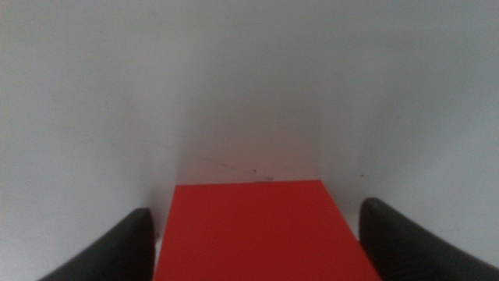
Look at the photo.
> How far apart are the jaw tips and the red cube located at (257, 233)? Measure in mm. Digits only.
27
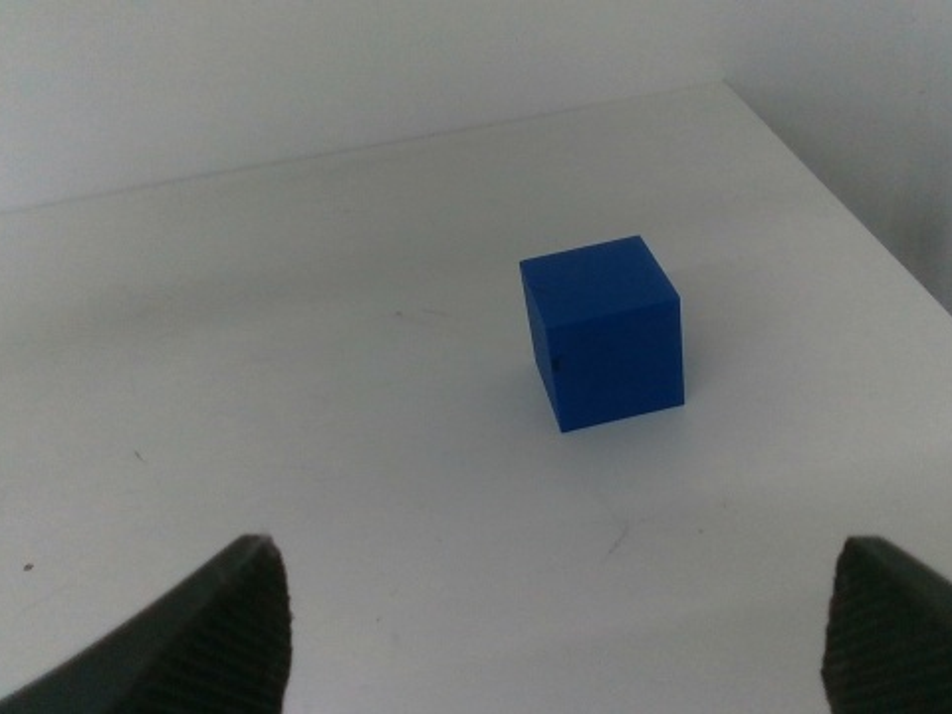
> How far apart are the jaw tips and the blue cube? Measure in mm. Digits only.
212
